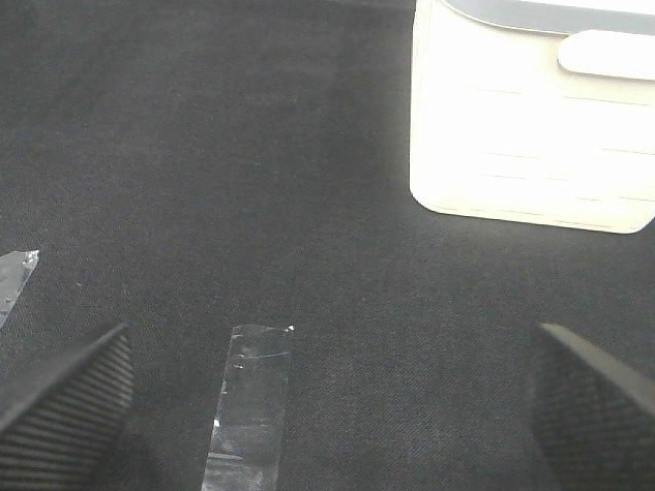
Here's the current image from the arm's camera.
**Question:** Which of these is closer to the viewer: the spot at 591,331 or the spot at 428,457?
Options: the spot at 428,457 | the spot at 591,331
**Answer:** the spot at 428,457

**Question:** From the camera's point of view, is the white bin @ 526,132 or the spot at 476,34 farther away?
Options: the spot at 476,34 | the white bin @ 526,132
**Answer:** the white bin @ 526,132

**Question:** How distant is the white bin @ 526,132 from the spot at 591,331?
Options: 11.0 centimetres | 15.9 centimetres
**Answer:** 15.9 centimetres

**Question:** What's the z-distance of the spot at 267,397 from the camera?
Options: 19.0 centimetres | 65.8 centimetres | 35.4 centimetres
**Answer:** 35.4 centimetres

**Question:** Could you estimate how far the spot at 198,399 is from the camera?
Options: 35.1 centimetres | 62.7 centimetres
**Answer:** 35.1 centimetres

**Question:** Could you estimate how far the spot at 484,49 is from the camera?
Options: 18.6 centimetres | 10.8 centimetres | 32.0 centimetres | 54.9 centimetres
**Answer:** 32.0 centimetres

